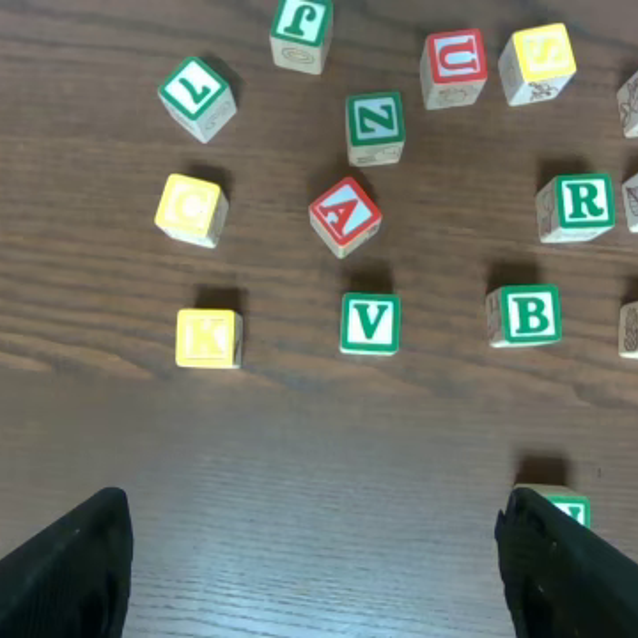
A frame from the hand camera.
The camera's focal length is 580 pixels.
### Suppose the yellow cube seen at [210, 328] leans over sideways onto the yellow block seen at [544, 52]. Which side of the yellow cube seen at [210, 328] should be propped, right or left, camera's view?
Right.

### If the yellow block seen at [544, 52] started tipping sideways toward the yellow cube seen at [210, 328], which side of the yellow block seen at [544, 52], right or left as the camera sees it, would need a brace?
Left.

